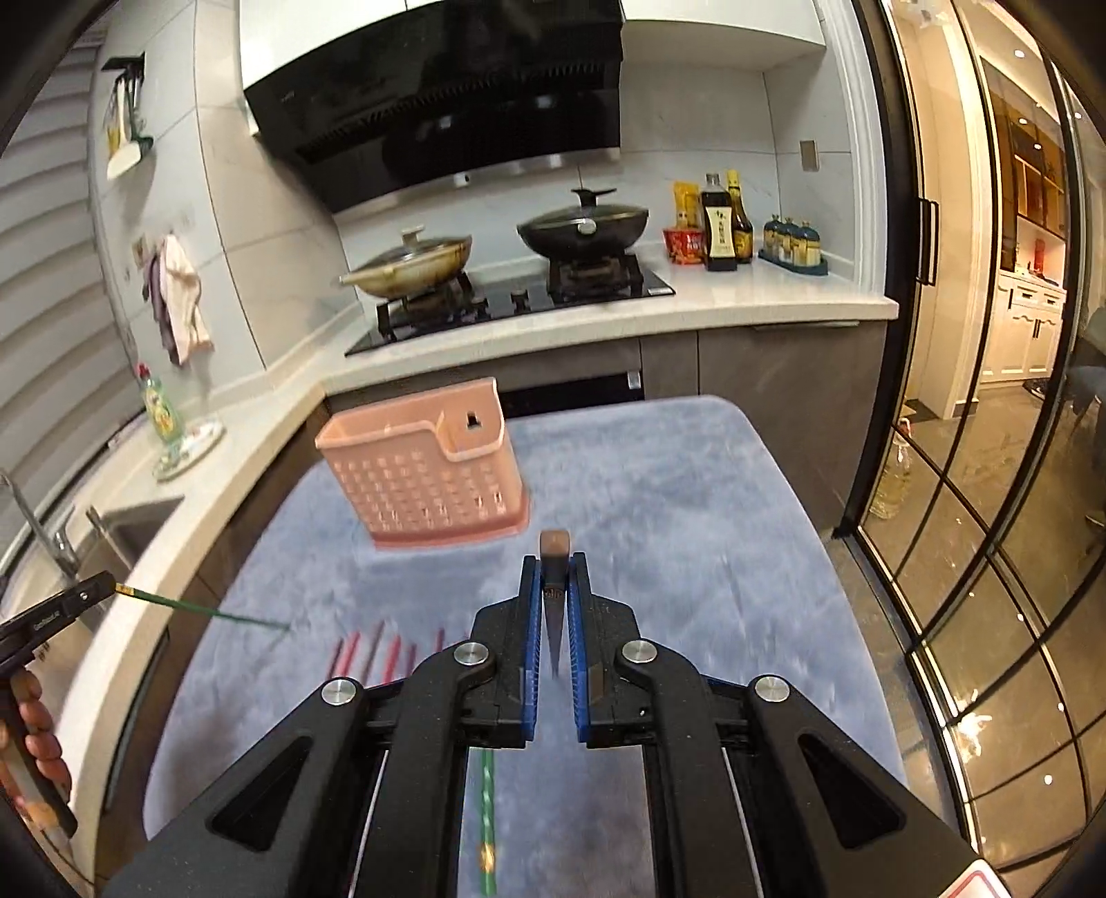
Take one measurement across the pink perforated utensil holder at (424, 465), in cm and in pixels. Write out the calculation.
Actual size: about 15.8 cm
Edges: (404, 397), (439, 545)
Size in pixels = sqrt((439 - 404)^2 + (545 - 397)^2) = 152 px
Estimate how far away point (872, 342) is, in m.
0.772
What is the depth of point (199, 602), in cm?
42.8
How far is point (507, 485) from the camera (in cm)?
41.0
